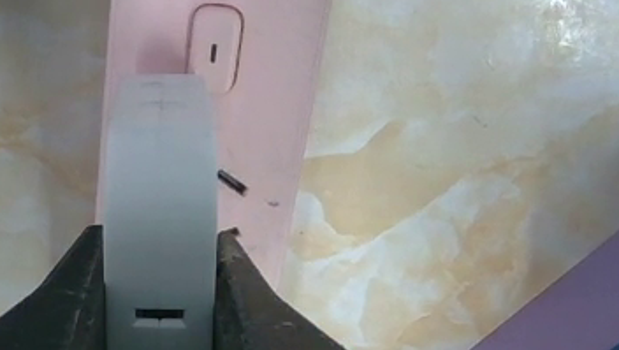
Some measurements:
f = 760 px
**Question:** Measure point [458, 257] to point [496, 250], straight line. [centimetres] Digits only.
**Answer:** 1.0

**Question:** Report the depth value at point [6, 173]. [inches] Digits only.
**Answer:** 7.4

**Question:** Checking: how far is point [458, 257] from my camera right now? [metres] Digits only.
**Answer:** 0.213

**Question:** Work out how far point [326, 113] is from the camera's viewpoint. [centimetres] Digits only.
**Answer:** 19.1

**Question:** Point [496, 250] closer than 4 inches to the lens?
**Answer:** no

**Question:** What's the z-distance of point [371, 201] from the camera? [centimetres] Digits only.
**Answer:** 20.3

